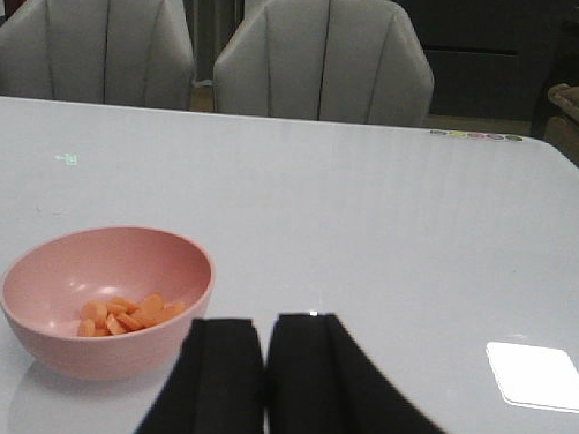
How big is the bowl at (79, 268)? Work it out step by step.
True size ≈ 12.3 cm
Edge pixels: (0, 302), (208, 302)
Apparent size = 208 - 0 = 208 px
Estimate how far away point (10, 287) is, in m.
0.36
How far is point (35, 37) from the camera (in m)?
1.33
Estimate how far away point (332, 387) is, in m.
0.09
